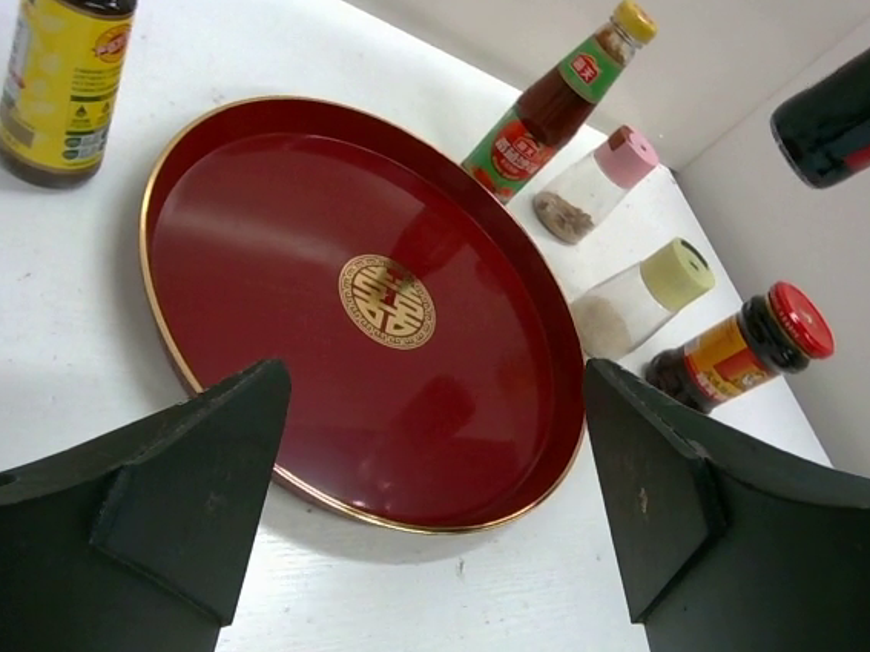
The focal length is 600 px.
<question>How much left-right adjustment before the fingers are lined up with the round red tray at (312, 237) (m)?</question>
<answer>0.082 meters left, more or less.</answer>
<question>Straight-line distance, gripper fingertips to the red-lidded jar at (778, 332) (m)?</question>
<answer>Approximately 0.378 meters.</answer>
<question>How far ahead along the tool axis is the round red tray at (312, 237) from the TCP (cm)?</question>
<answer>Close to 18.7 centimeters.</answer>
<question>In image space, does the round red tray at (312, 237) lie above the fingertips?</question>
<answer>Yes.</answer>
